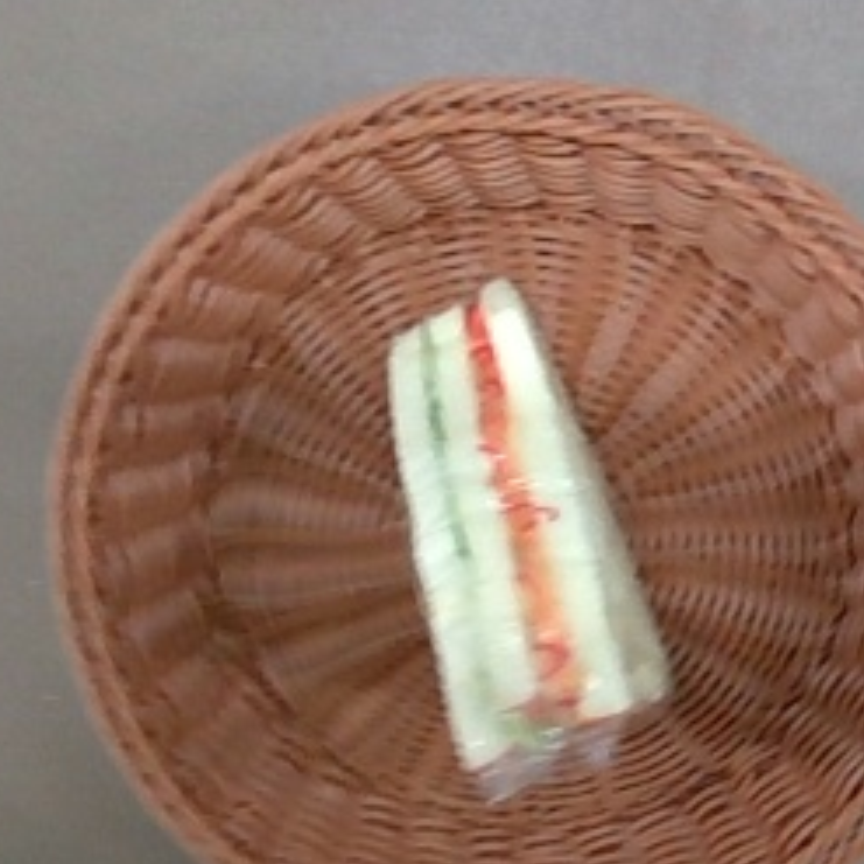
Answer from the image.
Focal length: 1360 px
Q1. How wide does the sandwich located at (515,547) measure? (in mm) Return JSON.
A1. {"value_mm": 58}

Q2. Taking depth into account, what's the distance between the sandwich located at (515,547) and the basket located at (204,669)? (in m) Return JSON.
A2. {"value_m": 0.149}

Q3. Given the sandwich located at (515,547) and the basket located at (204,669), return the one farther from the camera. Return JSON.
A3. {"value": "basket"}

